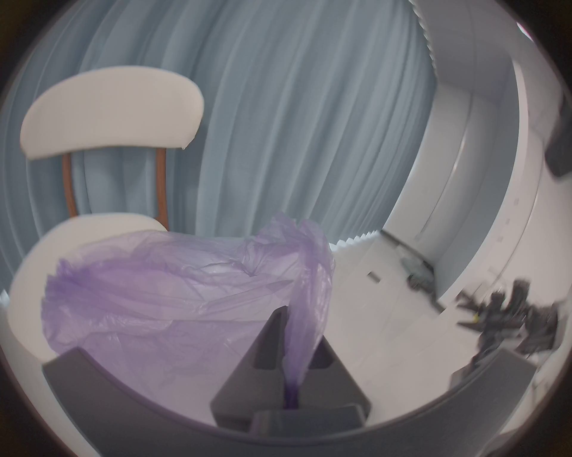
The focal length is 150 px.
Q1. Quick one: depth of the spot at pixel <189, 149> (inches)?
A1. Around 15.6 inches

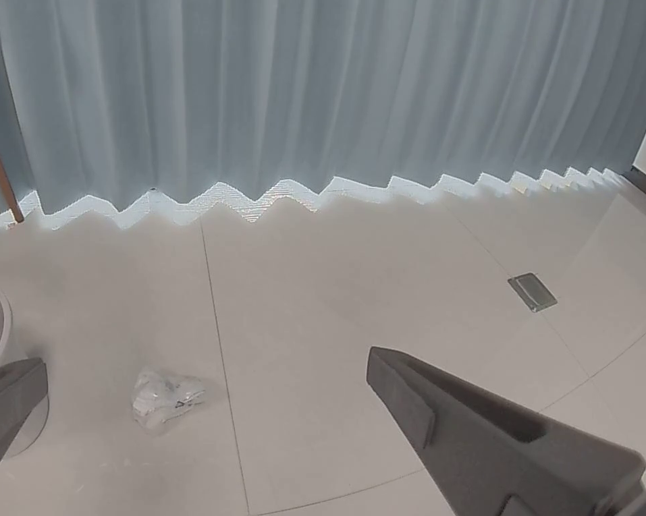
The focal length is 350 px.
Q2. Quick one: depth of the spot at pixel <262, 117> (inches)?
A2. Around 31.2 inches

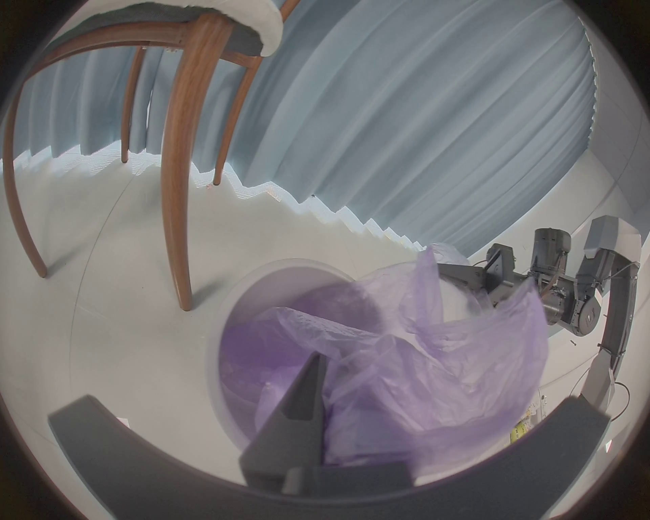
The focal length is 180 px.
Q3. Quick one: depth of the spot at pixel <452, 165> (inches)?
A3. Around 27.0 inches

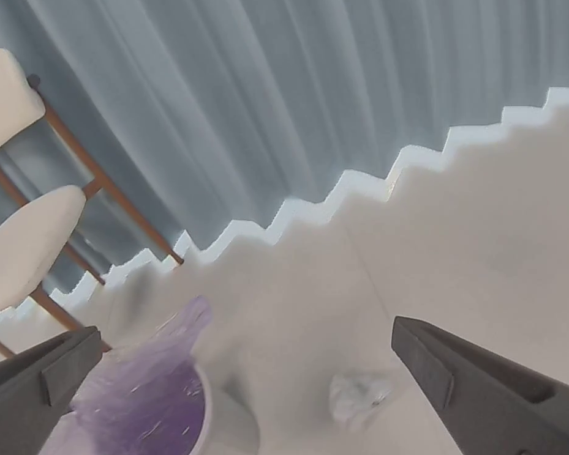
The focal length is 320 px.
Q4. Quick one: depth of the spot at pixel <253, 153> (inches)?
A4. Around 33.4 inches

